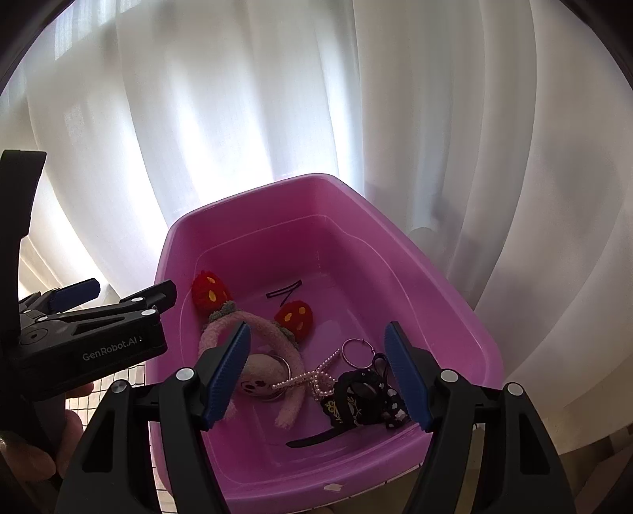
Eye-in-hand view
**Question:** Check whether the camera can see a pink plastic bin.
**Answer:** Yes

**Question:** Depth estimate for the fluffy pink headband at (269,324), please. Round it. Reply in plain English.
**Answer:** Approximately 33 centimetres.

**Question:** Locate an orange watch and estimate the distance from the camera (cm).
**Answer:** I can't see the orange watch here.

